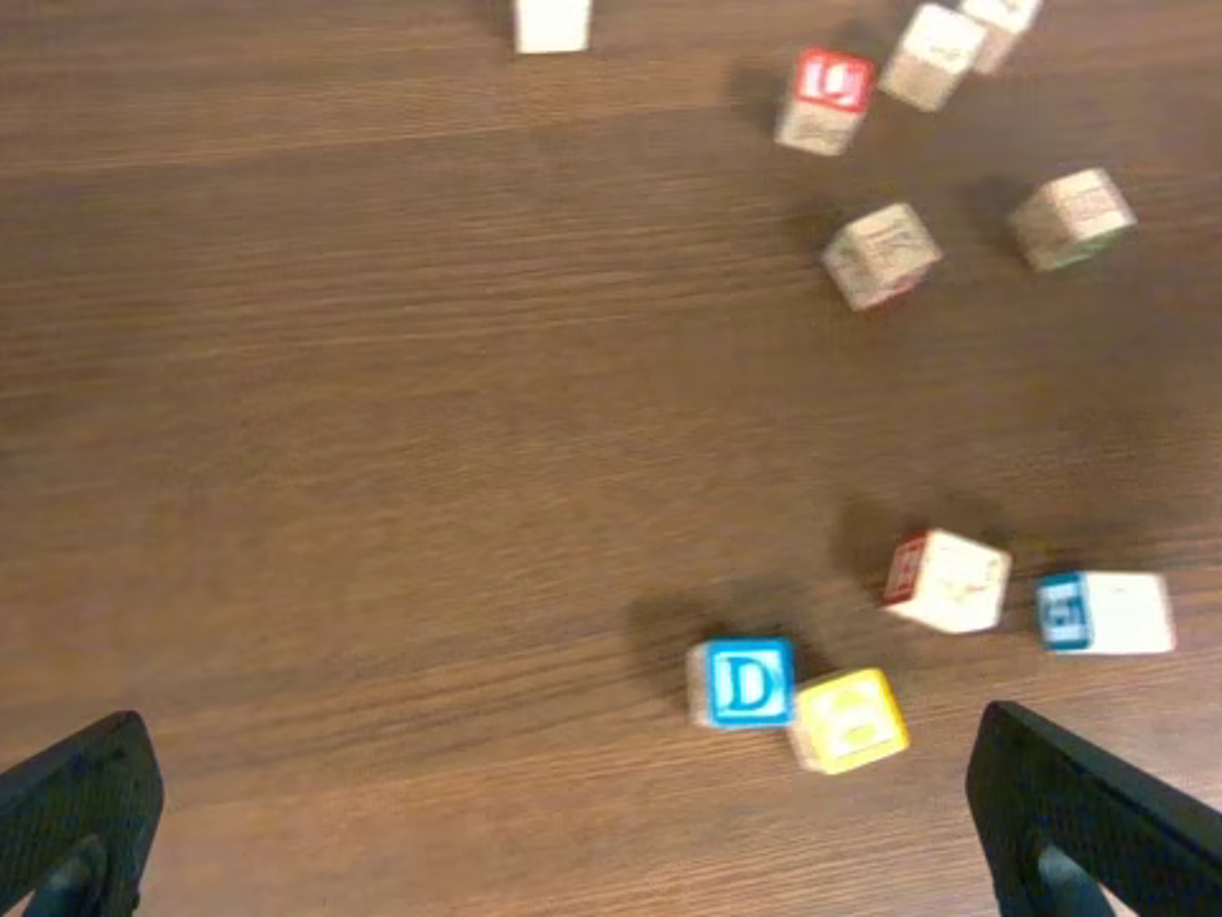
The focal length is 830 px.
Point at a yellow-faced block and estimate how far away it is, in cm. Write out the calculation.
Location: (849, 729)
Edge pixels: (792, 740), (894, 703)
Size in the image = sqrt((894 - 792)**2 + (740 - 703)**2) = 109 px
Real size ~ 4.0 cm
Distance = focal length * real size / size in the image = 830 * 4.0 / 109 = 30.5 cm
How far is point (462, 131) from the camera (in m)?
0.393
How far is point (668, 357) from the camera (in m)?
0.366
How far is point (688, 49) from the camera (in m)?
0.414
